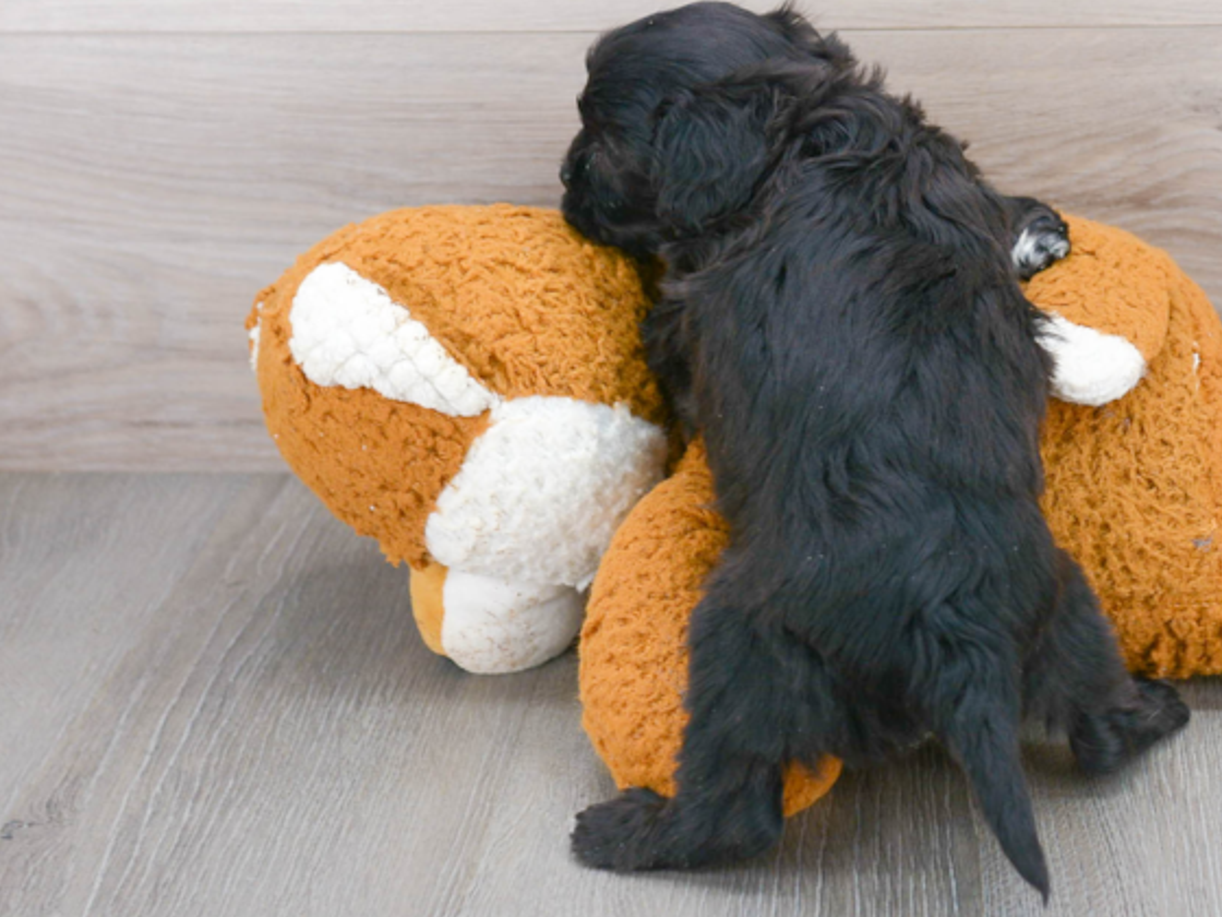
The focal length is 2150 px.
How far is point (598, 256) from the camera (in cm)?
75.1
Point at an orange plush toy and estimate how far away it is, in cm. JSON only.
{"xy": [1137, 470], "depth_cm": 73.1}
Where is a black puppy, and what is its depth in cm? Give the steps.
Location: (839, 433)
Opposite edges: (734, 7), (1041, 891)
Size in the image = sqrt((1041 - 734)**2 + (891 - 7)**2) = 936 px
True size ~ 28.7 cm
Distance from the camera = focal length * true size / size in the image = 2150 * 28.7 / 936 = 65.9 cm
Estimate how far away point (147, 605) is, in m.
0.827
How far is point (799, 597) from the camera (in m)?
0.636
